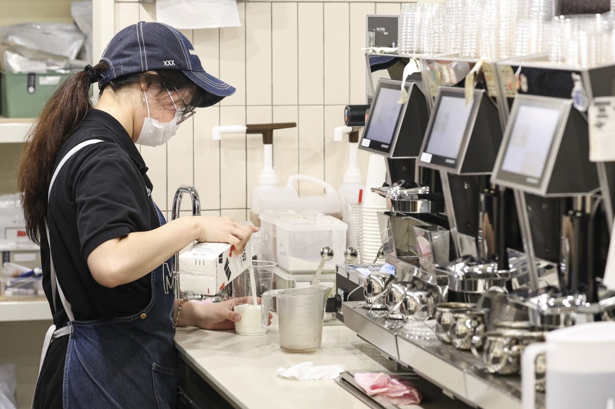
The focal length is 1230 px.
How long do you think the navy blue baseball cap near 159,56 is? Use meters. Format: JSON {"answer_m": 0.27}
I'd like to know the width of the clear plastic container near 309,242. Use meters. Format: JSON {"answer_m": 0.17}
What depth would a depth sensor at the camera report for the white milk carton near 211,266? Use meters. Format: JSON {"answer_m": 2.47}
